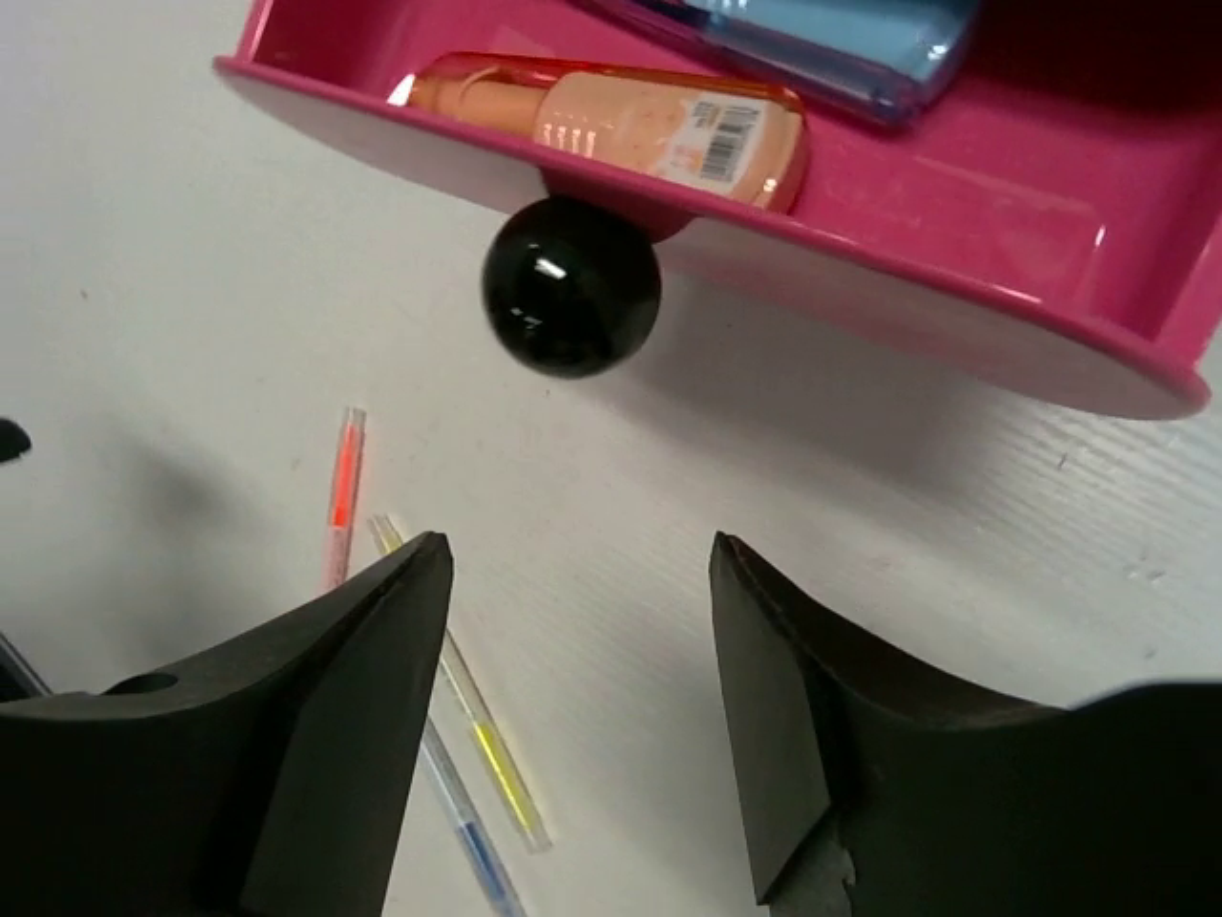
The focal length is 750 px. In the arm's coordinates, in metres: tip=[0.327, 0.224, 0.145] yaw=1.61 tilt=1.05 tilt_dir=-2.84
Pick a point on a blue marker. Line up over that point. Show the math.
Blue marker: at (472, 831)
Going straight down, the gripper lands at: (739, 553)
Offset right in the picture ≈ -0.111 m
Offset up in the picture ≈ -0.114 m
Picture right, in the arm's axes = (cos(yaw), sin(yaw)) = (cos(1.61), sin(1.61)) = (-0.039, 0.999)
Picture up, in the arm's axes = (-sin(yaw), cos(yaw)) = (-0.999, -0.039)
Move = offset right × picture right + offset up × picture up = -0.111 × (-0.039, 0.999) + (-0.114) × (-0.999, -0.039) = (0.118, -0.106) m
Goal = tip + move = (0.327, 0.224) + (0.118, -0.106) = (0.445, 0.118) m
Distance to move = √(0.118² + (-0.106)²) = 0.159 m
Lined up already (within 0.02 m)? 0.159 ≥ 0.02, so no
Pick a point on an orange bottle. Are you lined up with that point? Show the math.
Orange bottle: at (611, 121)
Going straight down, the gripper lands at: (739, 553)
Offset right in the picture ≈ 0.015 m, after correcting for the viewing angle (in raw pixels, the point is left of the landing spot)
Offset up in the picture ≈ 0.076 m
Picture right, in the arm's axes = (cos(yaw), sin(yaw)) = (cos(1.61), sin(1.61)) = (-0.039, 0.999)
Picture up, in the arm's axes = (-sin(yaw), cos(yaw)) = (-0.999, -0.039)
Move = offset right × picture right + offset up × picture up = 0.015 × (-0.039, 0.999) + 0.076 × (-0.999, -0.039) = (-0.077, 0.012) m
Goal = tip + move = (0.327, 0.224) + (-0.077, 0.012) = (0.250, 0.236) m
Distance to move = √((-0.077)² + 0.012²) = 0.078 m
Lined up (within 0.02 m)? 0.078 ≥ 0.02, so no
